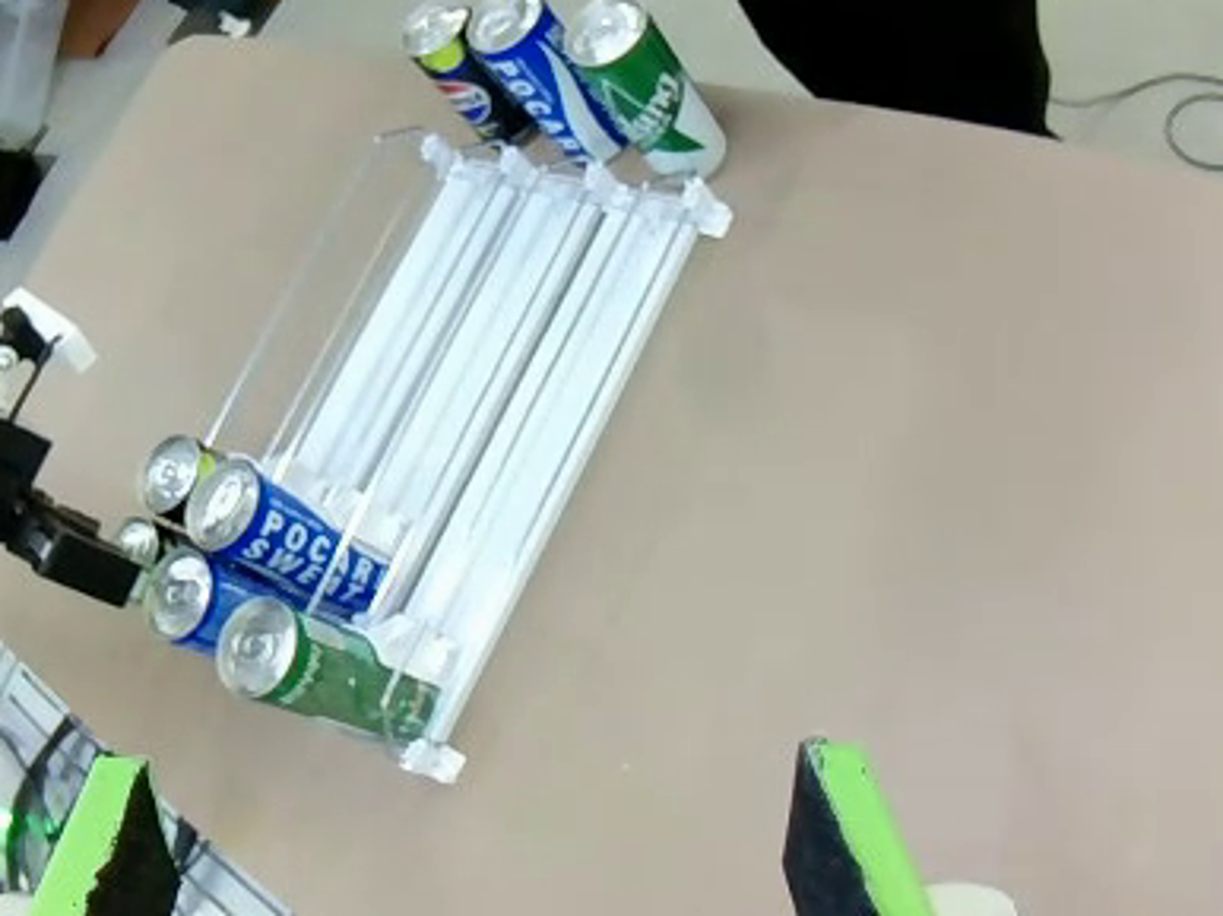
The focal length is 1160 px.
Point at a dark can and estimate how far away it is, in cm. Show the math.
Location: (242, 518)
Opposite edges: (261, 579), (310, 508)
Apparent span = sqrt((310 - 261)^2 + (579 - 508)^2) = 86 px
Physical span ≈ 4.8 cm
Distance from the camera = focal length * physical span / apparent span = 1160 * 4.8 / 86 = 64.7 cm
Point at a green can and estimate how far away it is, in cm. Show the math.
Location: (293, 660)
Opposite edges: (313, 716), (342, 628)
Apparent span = sqrt((342 - 313)^2 + (716 - 628)^2) = 93 px
Physical span ≈ 4.7 cm
Distance from the camera = focal length * physical span / apparent span = 1160 * 4.7 / 93 = 58.6 cm
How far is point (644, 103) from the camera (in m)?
0.644
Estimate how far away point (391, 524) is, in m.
0.719
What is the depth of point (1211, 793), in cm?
43.1
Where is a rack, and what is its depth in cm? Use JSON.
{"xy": [441, 423], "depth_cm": 73.7}
